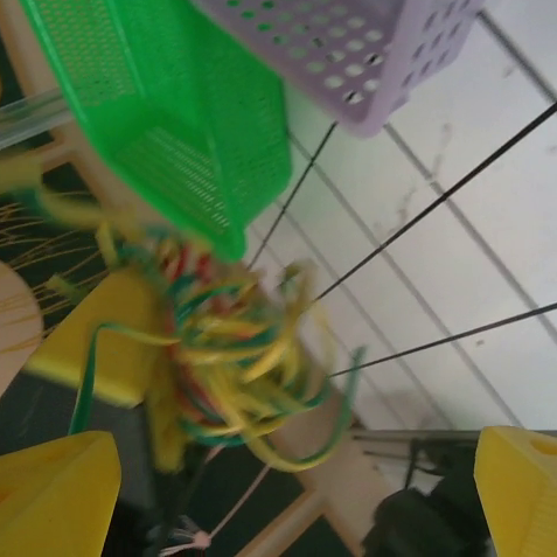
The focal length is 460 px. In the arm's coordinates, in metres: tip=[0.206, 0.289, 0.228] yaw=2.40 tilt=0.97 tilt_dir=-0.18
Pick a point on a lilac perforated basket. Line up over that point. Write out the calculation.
Lilac perforated basket: pixel (354, 51)
Spot straight below the gripper: right of the picture
Error right in the picture ≈ -0.154 m
Error up in the picture ≈ -0.031 m
Picture right, in the arm's axes = (cos(yaw), sin(yaw)) = (cos(2.40), sin(2.40)) = (-0.737, 0.675)
Picture up, in the arm's axes = (-sin(yaw), cos(yaw)) = (-0.675, -0.737)
Move = error right · picture right + error up · picture up = -0.154 · (-0.737, 0.675) + (-0.031) · (-0.675, -0.737) = (0.134, -0.081) m
Goal = tip + move = (0.206, 0.289) + (0.134, -0.081) = (0.340, 0.208) m
Length of the move = √(0.134² + (-0.081)²) = 0.157 m
Lined up already (within 0.02 m)? 0.157 ≥ 0.02, so no
